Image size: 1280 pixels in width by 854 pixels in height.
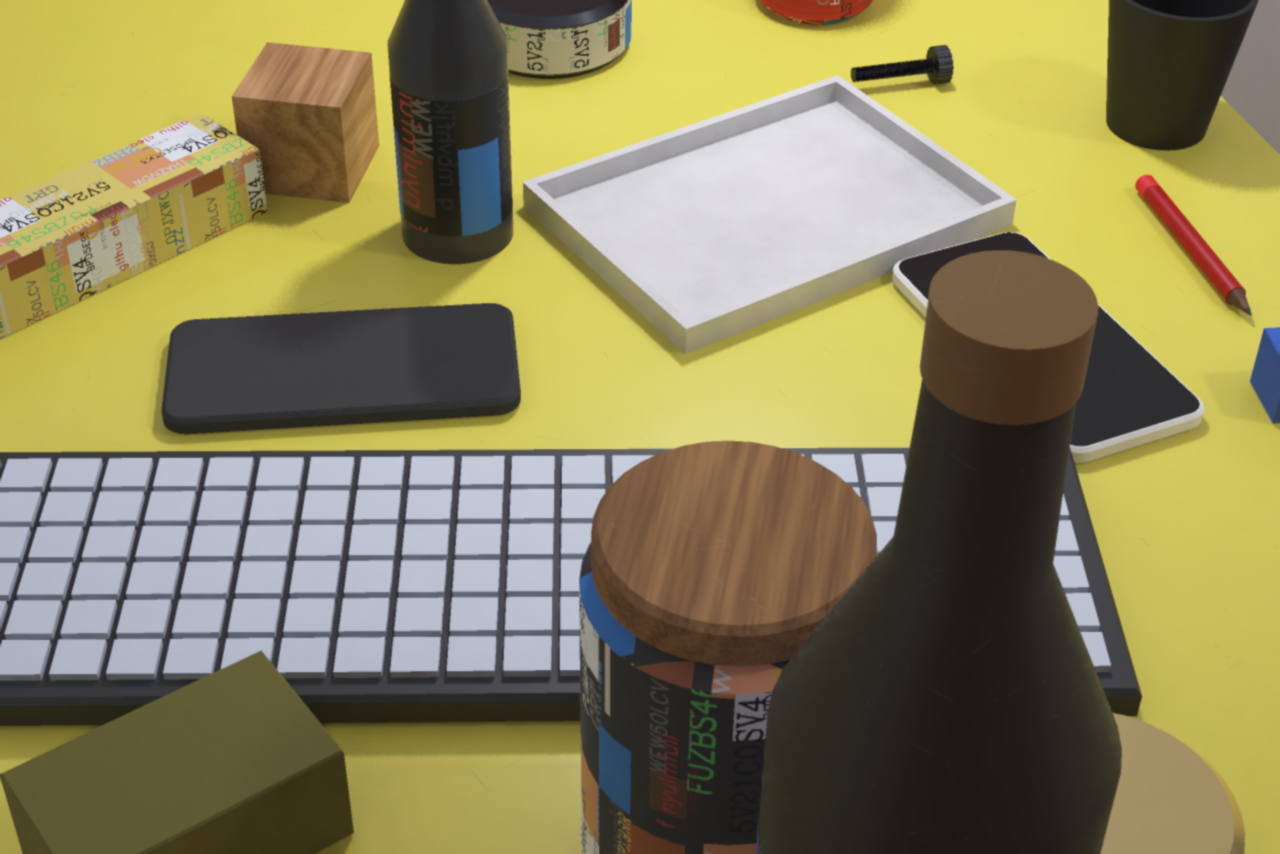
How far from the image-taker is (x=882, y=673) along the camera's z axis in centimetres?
39.7

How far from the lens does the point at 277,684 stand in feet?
2.08

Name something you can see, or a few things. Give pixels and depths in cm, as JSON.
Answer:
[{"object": "pen", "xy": [1193, 243], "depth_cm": 88.8}, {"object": "phone", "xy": [341, 368], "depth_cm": 81.2}]

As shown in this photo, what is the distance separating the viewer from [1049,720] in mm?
397

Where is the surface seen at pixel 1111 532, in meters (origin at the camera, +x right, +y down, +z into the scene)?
(0.178, 0.040, 0.754)

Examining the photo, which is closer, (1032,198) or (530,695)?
(530,695)

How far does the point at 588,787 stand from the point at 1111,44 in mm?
521

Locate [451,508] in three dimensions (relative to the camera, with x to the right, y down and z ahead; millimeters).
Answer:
(-70, 30, 739)

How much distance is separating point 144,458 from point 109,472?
0.01 m

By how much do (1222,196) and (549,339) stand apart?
1.087 ft

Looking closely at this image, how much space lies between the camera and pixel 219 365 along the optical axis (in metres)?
0.81

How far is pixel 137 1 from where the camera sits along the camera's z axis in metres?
1.07

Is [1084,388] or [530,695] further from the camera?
[1084,388]

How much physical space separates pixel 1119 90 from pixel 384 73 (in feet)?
1.19

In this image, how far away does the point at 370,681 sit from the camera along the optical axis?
2.205 feet

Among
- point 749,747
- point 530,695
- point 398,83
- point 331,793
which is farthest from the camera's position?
point 398,83

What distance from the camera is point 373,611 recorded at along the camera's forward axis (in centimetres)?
69.3

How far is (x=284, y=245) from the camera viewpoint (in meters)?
0.89
